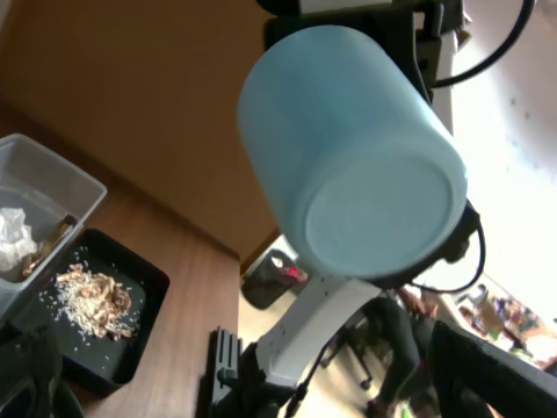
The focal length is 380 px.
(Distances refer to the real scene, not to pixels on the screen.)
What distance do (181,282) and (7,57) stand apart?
677mm

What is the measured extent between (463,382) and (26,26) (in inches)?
41.62

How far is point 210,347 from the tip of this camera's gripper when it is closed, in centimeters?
65.9

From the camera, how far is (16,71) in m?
0.848

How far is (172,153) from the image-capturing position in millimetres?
951

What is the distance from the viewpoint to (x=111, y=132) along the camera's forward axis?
3.016 feet

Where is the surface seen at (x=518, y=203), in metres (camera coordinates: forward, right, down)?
(2.658, 1.602, -0.035)

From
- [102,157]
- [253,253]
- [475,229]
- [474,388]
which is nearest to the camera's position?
[474,388]

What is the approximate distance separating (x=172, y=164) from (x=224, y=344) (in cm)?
48.9

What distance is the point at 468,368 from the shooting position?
8.3cm

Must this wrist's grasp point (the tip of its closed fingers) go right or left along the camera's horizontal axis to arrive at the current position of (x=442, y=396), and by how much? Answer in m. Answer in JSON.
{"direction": "right", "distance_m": 0.048}

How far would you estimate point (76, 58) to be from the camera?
84.3cm

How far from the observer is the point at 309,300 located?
47.8 centimetres

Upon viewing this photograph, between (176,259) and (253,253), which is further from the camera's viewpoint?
(253,253)

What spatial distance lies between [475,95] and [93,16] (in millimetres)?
2311

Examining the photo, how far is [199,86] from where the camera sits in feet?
2.913

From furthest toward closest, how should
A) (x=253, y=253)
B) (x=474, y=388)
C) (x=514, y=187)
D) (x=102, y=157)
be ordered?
(x=514, y=187) → (x=253, y=253) → (x=102, y=157) → (x=474, y=388)

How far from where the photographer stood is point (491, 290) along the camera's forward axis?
9.043 feet

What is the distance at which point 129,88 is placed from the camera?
878mm

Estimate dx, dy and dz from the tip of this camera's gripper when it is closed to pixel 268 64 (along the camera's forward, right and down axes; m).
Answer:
(0.089, 0.004, -0.104)

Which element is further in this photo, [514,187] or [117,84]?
[514,187]

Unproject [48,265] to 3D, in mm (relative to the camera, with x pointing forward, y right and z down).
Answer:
(563, -364, 89)

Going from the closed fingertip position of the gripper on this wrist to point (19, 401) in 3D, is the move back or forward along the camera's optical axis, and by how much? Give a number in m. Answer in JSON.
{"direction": "back", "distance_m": 0.017}

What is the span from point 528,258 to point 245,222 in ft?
8.370

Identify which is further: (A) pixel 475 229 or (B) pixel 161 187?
(B) pixel 161 187

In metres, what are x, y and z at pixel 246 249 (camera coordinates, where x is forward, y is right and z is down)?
(1.080, -0.093, 0.115)

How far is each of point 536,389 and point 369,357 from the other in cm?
300.2
